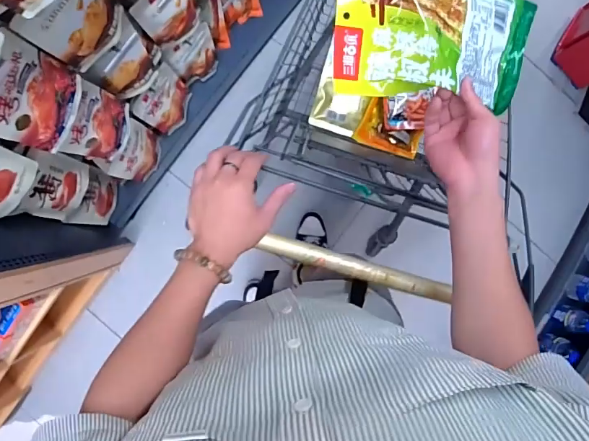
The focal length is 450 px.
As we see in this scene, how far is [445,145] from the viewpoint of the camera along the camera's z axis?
0.478 meters

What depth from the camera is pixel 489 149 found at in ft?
1.482

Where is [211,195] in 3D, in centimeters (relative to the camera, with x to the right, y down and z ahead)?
(-9.7, -2.9, 51.3)

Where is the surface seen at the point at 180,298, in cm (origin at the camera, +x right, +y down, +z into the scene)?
(-12.5, 9.0, 48.2)

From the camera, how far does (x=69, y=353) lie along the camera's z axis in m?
1.591

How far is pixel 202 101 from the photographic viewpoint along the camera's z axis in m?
1.373

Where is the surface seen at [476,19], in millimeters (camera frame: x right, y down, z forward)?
(220, -224, 448)

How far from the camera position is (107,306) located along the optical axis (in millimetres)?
1604

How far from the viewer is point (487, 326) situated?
0.432m

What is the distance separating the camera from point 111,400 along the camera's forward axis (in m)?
0.404

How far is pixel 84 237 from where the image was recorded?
1360mm

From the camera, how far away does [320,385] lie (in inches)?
14.31
